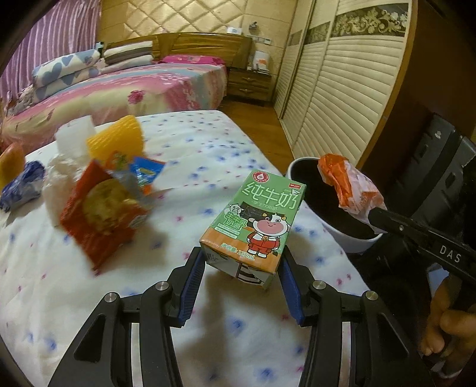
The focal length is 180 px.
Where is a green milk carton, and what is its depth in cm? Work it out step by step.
Position in the image: (256, 222)
Edge pixels: (220, 212), (287, 238)
Span in the image = √((287 − 220)² + (238 − 212)²) = 72 px
Physical span ≈ 4.5 cm
Depth = focal length × physical span ÷ span in the image = 180 × 4.5 ÷ 72 = 11.2 cm
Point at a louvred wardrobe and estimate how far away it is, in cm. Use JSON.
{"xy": [342, 104], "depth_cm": 67.3}
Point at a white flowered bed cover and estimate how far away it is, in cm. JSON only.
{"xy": [208, 143], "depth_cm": 27.1}
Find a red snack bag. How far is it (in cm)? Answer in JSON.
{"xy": [98, 214], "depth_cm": 10.9}
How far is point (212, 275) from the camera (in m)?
0.136
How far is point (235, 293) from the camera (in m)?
0.129
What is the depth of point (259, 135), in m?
1.445
